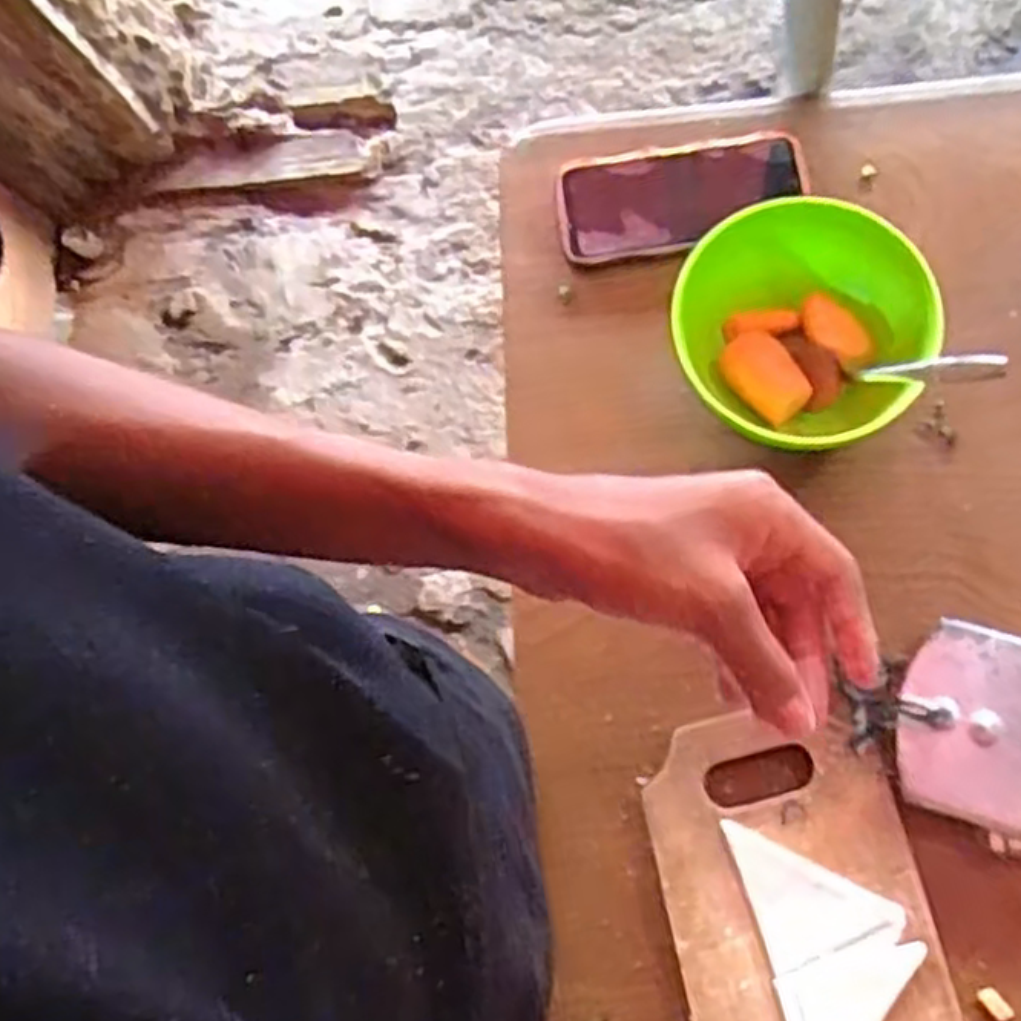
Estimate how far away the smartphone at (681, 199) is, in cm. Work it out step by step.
Edge pixels: (558, 222), (806, 182)
Physical span across the line of sight ≈ 17.2 cm
Span in pixels = √((806 − 558)² + (222 − 182)²) = 251 px
Focal length ≈ 1050 px
Depth = focal length × physical span ÷ span in pixels = 1050 × 17.2 ÷ 251 = 72.0 cm
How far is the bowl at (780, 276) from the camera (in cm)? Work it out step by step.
Edge pixels: (668, 321), (945, 321)
Physical span across the line of sight ≈ 16.9 cm
Span in pixels = 945 − 668 = 277 px
Depth = focal length × physical span ÷ span in pixels = 1050 × 16.9 ÷ 277 = 64.1 cm
